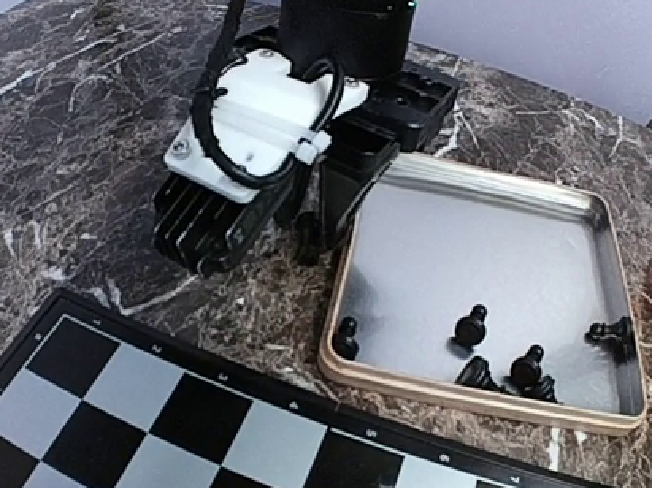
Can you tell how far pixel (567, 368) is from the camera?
Approximately 0.262 m.
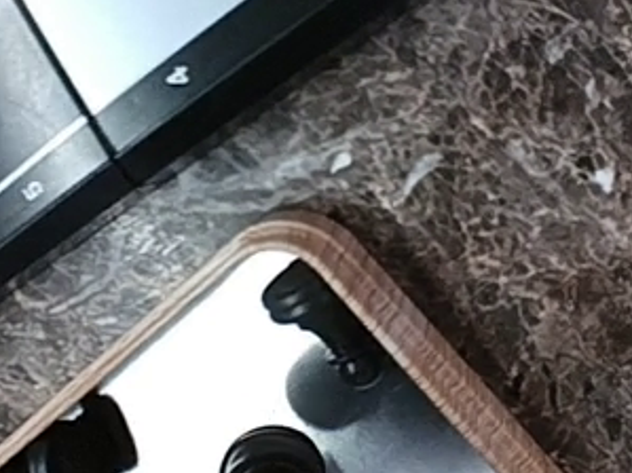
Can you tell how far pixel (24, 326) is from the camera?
Approximately 0.143 m.
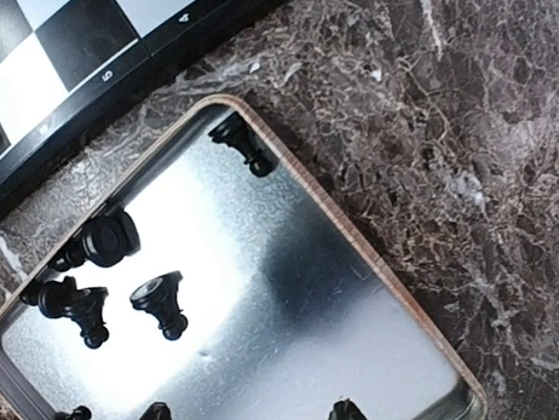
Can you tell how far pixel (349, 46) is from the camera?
Approximately 0.143 m.
